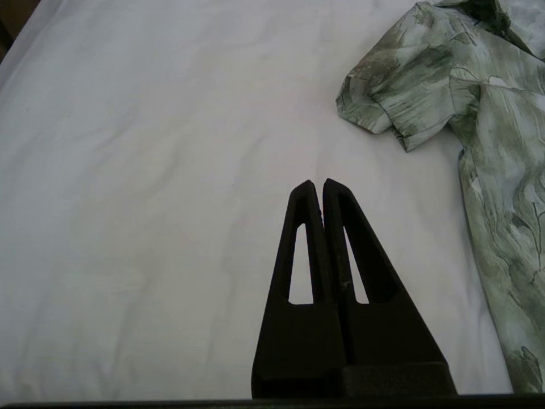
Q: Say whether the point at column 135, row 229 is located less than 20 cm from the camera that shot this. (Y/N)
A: N
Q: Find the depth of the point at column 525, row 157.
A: About 28.5 cm
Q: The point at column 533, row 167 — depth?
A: About 28.6 cm
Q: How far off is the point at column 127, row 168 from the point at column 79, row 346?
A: About 14.3 cm
